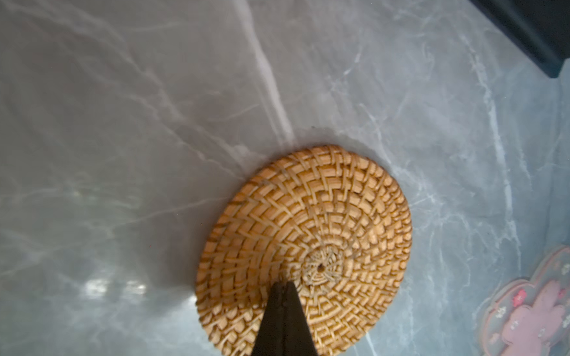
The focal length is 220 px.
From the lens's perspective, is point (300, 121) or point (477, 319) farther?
point (477, 319)

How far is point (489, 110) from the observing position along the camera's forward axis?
124 millimetres

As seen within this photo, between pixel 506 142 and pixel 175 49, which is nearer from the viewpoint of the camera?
pixel 175 49

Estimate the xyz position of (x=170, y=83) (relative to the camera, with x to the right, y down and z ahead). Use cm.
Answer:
(-3.8, -3.0, 7.2)

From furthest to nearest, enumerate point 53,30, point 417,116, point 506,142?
point 506,142 → point 417,116 → point 53,30

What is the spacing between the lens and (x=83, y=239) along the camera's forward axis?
7.4 centimetres

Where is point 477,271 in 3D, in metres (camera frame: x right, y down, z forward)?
(0.137, 0.061, 0.158)

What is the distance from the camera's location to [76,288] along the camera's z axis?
0.077 meters

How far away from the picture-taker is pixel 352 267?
109 mm

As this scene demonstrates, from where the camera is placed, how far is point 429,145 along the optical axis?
11.5 centimetres

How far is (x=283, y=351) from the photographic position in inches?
2.52

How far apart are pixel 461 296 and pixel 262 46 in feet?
0.655

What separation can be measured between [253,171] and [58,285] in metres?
0.076

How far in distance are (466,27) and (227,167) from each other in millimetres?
131

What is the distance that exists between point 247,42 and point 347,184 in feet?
0.218

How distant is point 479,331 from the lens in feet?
0.584

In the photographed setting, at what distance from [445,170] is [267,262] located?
0.359ft

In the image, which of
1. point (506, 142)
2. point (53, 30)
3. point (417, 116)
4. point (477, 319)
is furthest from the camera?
point (477, 319)

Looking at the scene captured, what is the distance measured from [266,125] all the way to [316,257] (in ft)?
0.196

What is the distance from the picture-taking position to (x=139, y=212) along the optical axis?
78 mm

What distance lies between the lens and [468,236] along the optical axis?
0.145 m

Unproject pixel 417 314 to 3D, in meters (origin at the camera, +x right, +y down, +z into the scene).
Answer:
(0.087, 0.084, 0.147)
